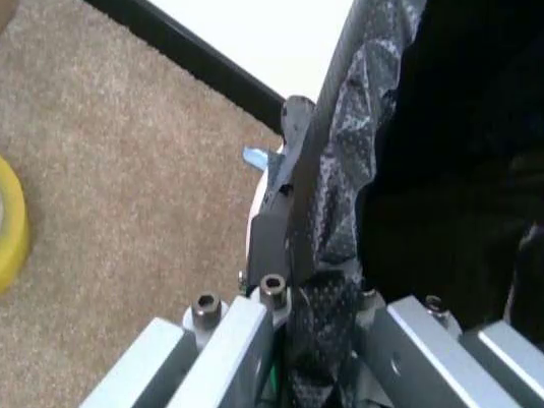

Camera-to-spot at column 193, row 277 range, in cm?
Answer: approx. 41.1 centimeters
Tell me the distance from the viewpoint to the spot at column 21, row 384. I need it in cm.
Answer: approx. 30.3 centimeters
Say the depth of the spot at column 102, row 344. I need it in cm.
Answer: approx. 34.3 centimeters
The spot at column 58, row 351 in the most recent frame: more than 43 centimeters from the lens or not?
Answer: no
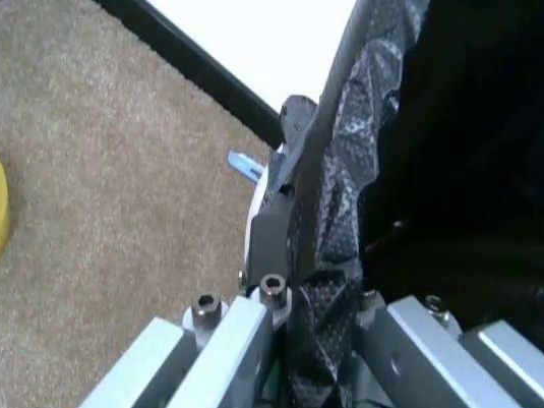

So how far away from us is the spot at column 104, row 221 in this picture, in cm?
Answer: approx. 39.3 centimeters
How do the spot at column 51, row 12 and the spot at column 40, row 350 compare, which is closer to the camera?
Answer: the spot at column 40, row 350
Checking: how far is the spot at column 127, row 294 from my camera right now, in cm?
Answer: approx. 38.5 centimeters
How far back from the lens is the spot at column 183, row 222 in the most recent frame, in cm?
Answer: approx. 44.8 centimeters
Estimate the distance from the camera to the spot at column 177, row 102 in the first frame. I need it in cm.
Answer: approx. 47.6 centimeters
